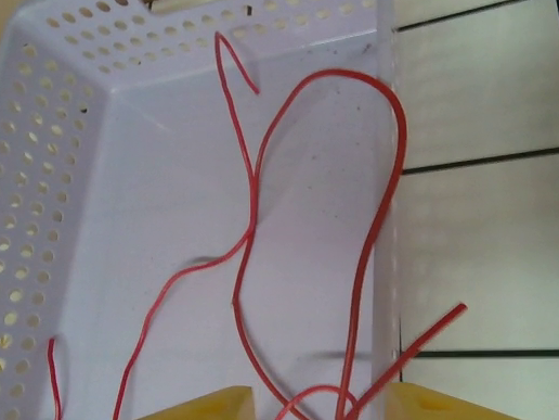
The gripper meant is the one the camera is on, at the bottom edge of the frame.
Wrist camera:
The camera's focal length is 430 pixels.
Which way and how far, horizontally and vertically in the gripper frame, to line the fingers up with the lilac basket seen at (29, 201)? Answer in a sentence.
The gripper should go 18.0 cm left and 2.0 cm down.
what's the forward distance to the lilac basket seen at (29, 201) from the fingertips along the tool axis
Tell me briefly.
Approx. 18.5 cm.
